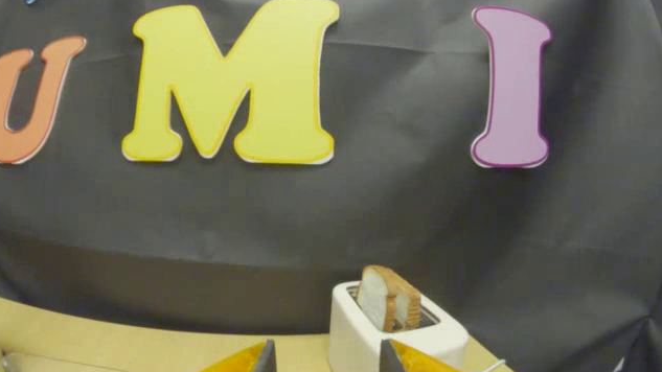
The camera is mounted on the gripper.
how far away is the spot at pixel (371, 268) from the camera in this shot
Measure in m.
Roughly 0.458 m
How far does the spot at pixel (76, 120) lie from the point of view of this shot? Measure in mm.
Roughly 494 mm
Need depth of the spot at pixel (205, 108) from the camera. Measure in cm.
Roughly 49.5 cm
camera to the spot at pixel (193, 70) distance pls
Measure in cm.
Roughly 49.2 cm
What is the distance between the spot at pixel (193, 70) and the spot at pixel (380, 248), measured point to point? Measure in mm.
Roughly 434 mm
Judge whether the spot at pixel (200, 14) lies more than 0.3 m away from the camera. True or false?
True
